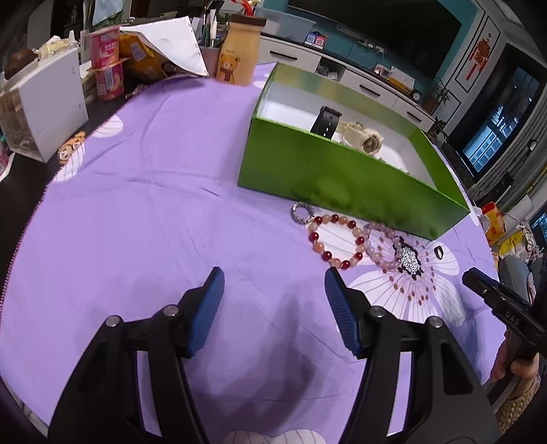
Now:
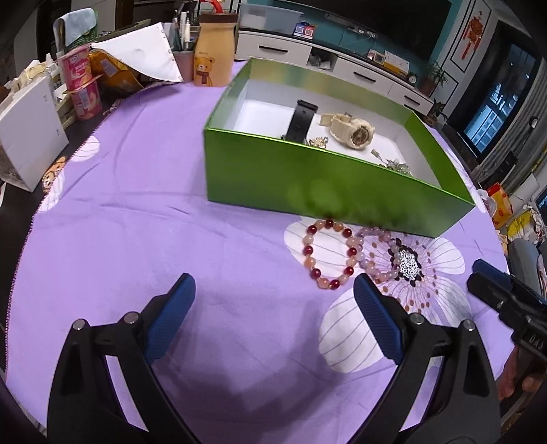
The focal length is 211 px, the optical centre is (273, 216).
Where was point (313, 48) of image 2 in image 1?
[322, 58]
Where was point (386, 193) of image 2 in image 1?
[396, 192]
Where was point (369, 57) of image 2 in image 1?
[376, 71]
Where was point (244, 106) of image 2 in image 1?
[266, 105]
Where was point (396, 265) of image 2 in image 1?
[398, 258]
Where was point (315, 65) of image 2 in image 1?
[323, 74]
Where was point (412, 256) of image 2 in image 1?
[413, 253]
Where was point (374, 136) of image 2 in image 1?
[382, 145]
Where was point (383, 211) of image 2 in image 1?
[391, 210]
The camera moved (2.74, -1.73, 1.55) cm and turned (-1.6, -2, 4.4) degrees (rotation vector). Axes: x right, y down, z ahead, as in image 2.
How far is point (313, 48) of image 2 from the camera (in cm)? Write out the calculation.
In image 1: (322, 58)
Lens distortion: too large to triangulate
Depth by eye ≈ 134.8 cm
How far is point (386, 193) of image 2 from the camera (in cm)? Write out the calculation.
In image 1: (396, 192)
Lens distortion: too large to triangulate
Depth by eye ≈ 15.3 cm
